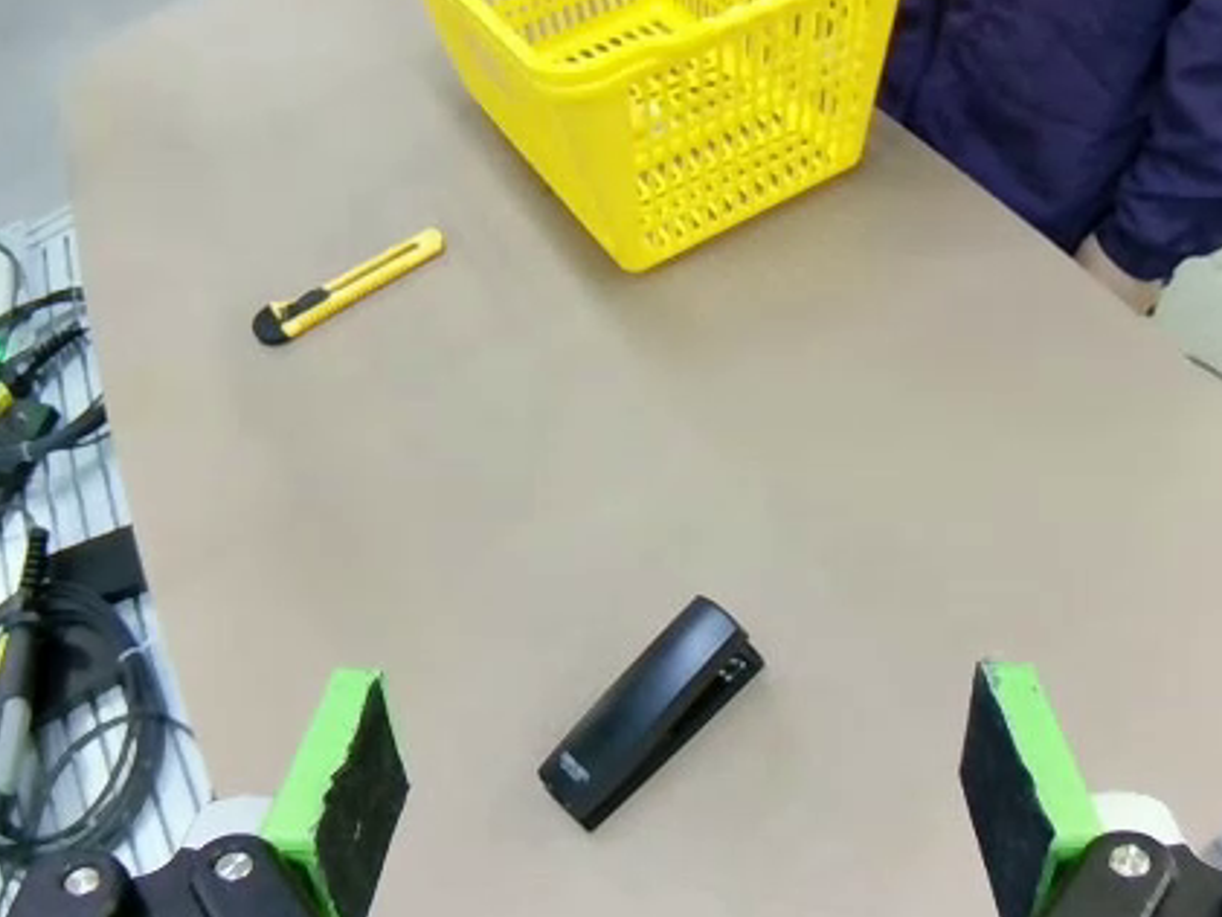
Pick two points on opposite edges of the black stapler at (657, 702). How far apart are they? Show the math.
Real span ≈ 11.2 cm
Opposite edges: (558, 802), (735, 625)
Span in pixels = √((735 - 558)² + (802 - 625)²) = 250 px
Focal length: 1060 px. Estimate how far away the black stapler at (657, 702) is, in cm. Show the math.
Depth = focal length × real span / span in pixels = 1060 × 11.2 / 250 = 47.5 cm
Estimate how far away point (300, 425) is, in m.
0.634
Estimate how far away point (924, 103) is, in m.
0.794
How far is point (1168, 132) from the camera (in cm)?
65.0
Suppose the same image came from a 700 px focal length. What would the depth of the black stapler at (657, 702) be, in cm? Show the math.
Depth = focal length × real span / span in pixels = 700 × 11.2 / 250 = 31.4 cm
